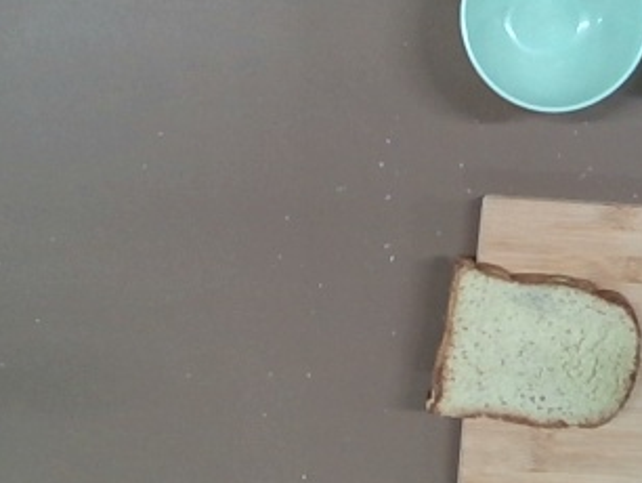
<question>Is the bread at (538, 351) too wide for the jaws at an opening of 0.32 m?
(A) Yes
(B) No</question>
<answer>(B) No</answer>
<question>Holding the camera still, in which sideways direction must the bread at (538, 351) be moved to be centred in the image?
(A) right
(B) left</question>
<answer>(B) left</answer>
